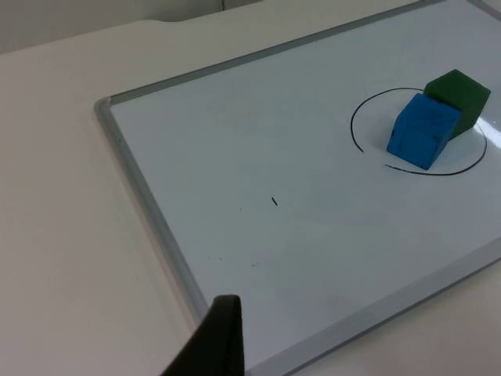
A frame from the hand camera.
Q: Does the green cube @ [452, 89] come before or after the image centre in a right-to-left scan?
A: before
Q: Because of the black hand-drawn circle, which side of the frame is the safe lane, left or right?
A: left
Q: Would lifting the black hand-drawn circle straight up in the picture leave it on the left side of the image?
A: no
